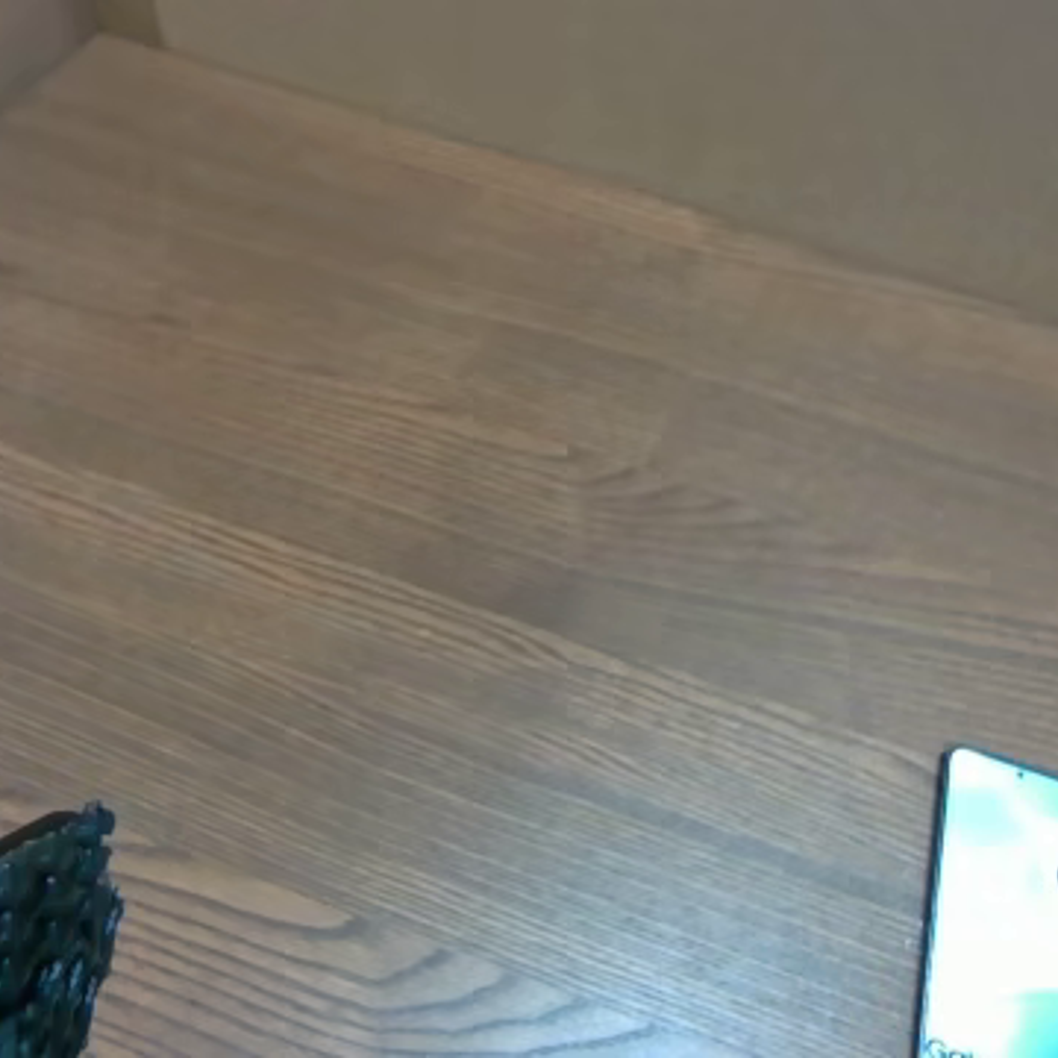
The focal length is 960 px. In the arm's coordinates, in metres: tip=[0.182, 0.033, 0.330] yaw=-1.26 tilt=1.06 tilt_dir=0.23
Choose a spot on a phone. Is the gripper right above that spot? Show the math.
Phone: pixel (1009, 985)
Going straight down, the gripper lands: below the image
Offset right in the image ≈ 0.252 m
Offset up in the image ≈ 0.047 m
Image right, in the arm's axes = (cos(yaw), sin(yaw)) = (cos(-1.26), sin(-1.26)) = (0.306, -0.952)
Image up, in the arm's axes = (-sin(yaw), cos(yaw)) = (0.952, 0.306)
Move = offset right · image right + offset up · image up = 0.252 · (0.306, -0.952) + 0.047 · (0.952, 0.306) = (0.122, -0.226) m
Goal = tip + move = (0.182, 0.033) + (0.122, -0.226) = (0.304, -0.193) m
Distance to move = √(0.122² + (-0.226)²) = 0.257 m
Lined up (within 0.02 m)? 0.257 ≥ 0.02, so no
